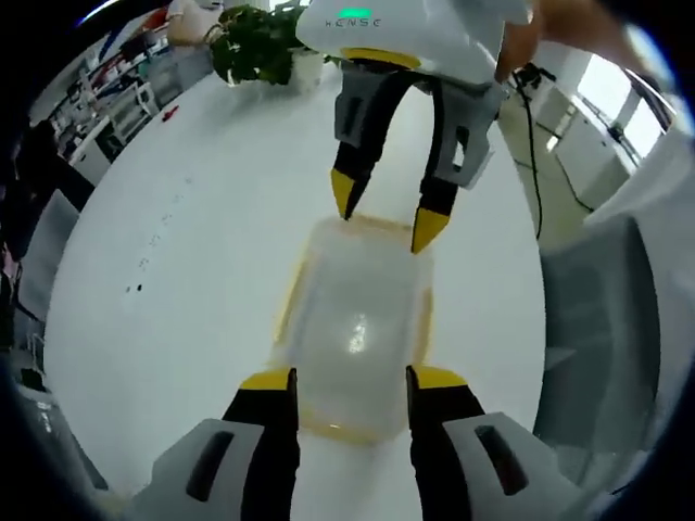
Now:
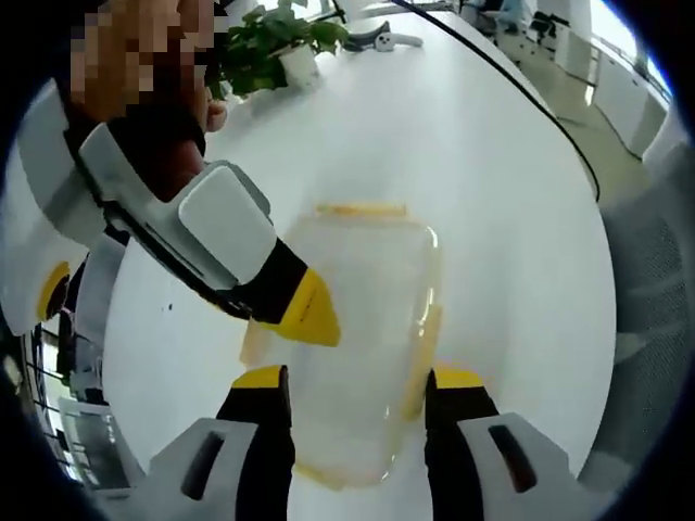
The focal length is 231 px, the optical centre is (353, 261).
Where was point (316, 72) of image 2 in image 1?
[318, 80]
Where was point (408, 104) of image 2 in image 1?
[400, 137]
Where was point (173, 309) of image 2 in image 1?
[143, 291]
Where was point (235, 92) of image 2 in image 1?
[232, 75]
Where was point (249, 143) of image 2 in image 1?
[240, 133]
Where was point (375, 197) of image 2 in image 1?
[368, 214]
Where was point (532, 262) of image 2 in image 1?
[483, 282]
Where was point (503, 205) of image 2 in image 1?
[465, 238]
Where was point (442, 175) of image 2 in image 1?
hidden
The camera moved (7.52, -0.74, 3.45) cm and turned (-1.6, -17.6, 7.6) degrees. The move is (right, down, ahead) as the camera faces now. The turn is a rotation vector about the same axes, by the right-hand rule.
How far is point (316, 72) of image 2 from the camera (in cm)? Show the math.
In image 1: (318, 80)
Lens distortion: too large to triangulate
Depth by eye ≈ 39.9 cm
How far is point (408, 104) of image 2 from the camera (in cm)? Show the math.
In image 1: (400, 137)
Lens distortion: too large to triangulate
Depth by eye ≈ 29.3 cm
